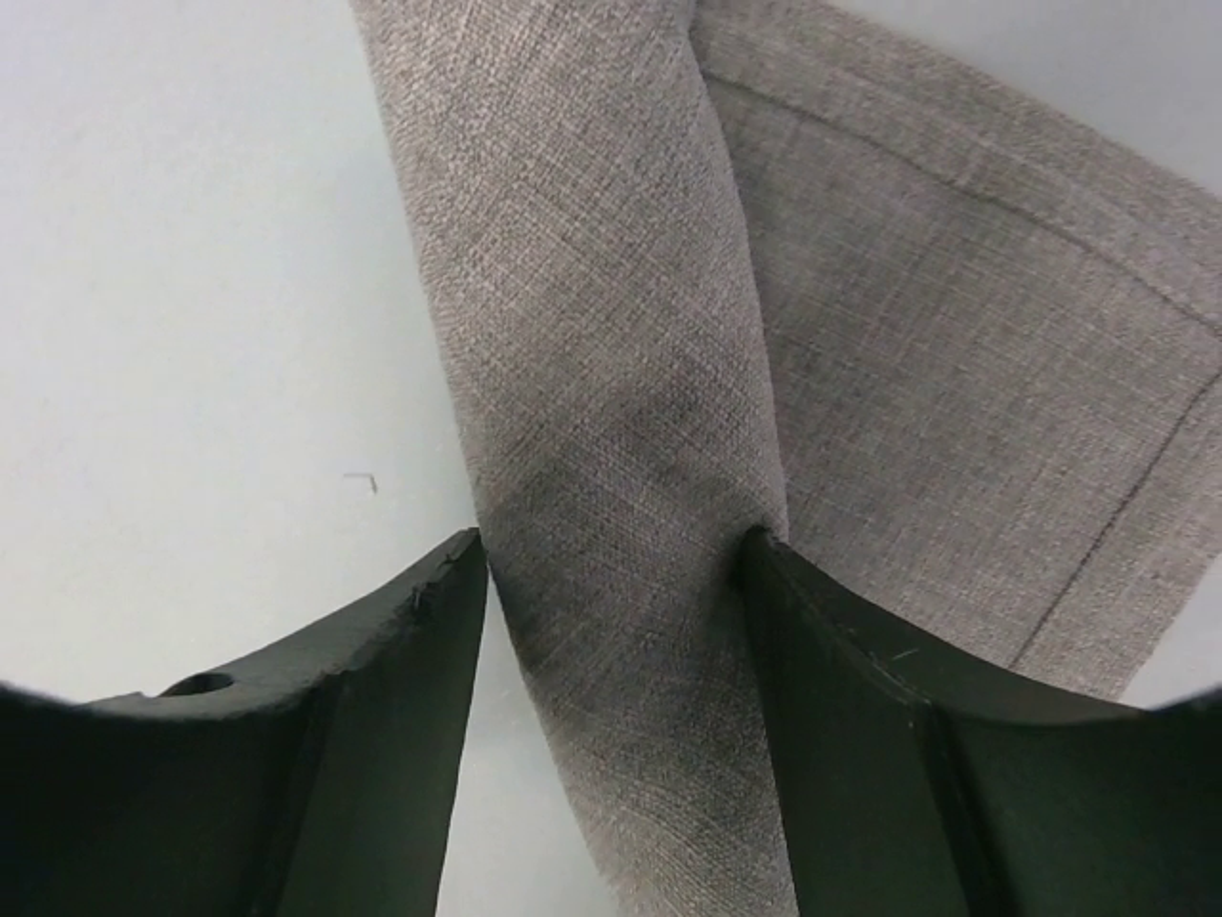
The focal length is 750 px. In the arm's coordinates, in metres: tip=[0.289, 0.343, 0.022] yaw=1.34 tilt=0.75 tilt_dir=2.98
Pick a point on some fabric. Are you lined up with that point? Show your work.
Fabric: at (739, 239)
Where the gripper would land if lowered straight down: (609, 541)
Gap right in the image ≈ 0.025 m
Gap up in the image ≈ 0.057 m
Image right, in the arm's axes = (cos(yaw), sin(yaw)) = (cos(1.34), sin(1.34)) = (0.229, 0.973)
Image up, in the arm's axes = (-sin(yaw), cos(yaw)) = (-0.973, 0.229)
Move = gap right × image right + gap up × image up = 0.025 × (0.229, 0.973) + 0.057 × (-0.973, 0.229) = (-0.050, 0.037) m
Goal = tip + move = (0.289, 0.343) + (-0.050, 0.037) = (0.239, 0.380) m
Distance to move = √((-0.050)² + 0.037²) = 0.062 m
Lined up (within 0.02 m)? 0.062 ≥ 0.02, so no
